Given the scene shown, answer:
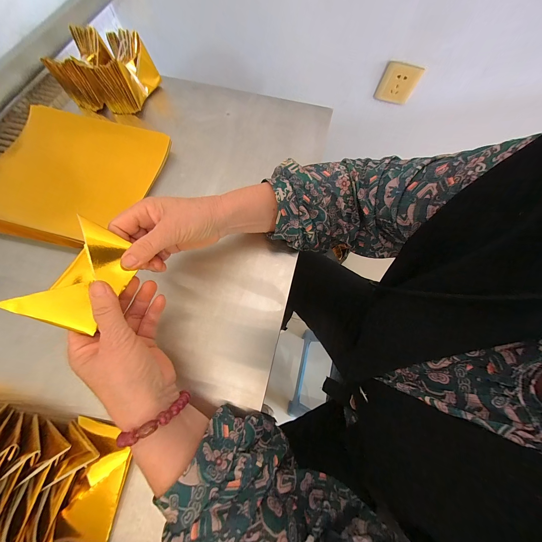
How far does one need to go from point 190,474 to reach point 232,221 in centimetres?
24.6

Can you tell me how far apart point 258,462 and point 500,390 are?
20.7cm

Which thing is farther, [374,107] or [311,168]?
[374,107]

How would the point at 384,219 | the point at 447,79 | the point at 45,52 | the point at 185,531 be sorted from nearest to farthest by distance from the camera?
the point at 185,531
the point at 384,219
the point at 45,52
the point at 447,79

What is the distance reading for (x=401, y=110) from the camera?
0.646 metres

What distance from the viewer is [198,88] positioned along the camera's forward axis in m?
0.454

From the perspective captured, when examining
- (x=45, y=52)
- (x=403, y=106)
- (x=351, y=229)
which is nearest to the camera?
(x=351, y=229)

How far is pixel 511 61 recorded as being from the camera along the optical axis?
52.1cm

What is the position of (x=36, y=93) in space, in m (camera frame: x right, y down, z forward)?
(-0.468, -0.354, 0.461)

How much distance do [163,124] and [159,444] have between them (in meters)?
0.496

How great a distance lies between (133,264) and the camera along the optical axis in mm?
235

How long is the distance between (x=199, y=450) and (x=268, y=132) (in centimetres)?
46.9

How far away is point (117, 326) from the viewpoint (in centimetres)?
20.3

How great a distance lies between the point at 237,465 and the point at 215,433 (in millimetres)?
34

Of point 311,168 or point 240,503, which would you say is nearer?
point 240,503

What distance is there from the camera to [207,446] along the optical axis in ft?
0.681

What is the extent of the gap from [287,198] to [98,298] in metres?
0.229

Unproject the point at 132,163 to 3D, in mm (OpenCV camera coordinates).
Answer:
(-240, -187, 401)

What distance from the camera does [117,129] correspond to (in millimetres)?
386

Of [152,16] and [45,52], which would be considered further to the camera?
[152,16]

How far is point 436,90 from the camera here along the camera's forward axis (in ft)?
1.947

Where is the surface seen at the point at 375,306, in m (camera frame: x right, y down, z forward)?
(0.240, 0.082, 0.530)

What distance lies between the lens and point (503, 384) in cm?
17.2
